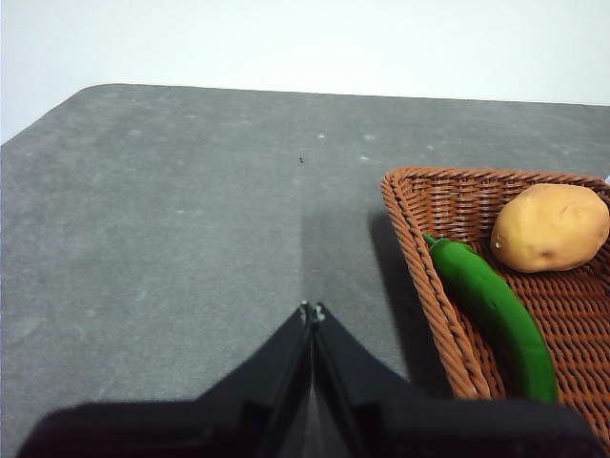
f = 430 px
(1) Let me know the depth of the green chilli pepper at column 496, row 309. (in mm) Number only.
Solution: 255
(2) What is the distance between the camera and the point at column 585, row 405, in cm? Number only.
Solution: 23.3
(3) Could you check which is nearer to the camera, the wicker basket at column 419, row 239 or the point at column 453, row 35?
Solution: wicker basket at column 419, row 239
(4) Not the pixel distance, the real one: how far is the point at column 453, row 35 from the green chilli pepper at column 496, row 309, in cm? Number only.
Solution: 57.8
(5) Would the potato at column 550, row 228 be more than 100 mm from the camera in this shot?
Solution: Yep
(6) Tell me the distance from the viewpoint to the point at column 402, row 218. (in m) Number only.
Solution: 0.289
